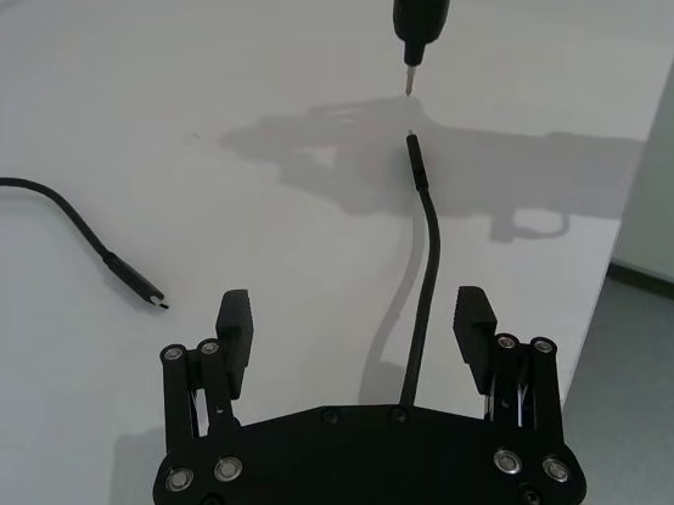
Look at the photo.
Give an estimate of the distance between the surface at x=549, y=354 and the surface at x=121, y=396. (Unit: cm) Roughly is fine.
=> Approximately 16 centimeters
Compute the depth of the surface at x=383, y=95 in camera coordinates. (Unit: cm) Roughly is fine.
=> Approximately 32 centimeters
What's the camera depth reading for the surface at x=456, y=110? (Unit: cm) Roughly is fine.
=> Approximately 30 centimeters
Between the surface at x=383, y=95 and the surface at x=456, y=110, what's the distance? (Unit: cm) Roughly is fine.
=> Approximately 5 centimeters
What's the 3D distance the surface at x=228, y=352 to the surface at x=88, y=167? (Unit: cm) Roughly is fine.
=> Approximately 19 centimeters
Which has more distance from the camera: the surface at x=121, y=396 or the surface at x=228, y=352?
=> The surface at x=121, y=396
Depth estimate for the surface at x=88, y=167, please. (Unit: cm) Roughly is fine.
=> Approximately 28 centimeters
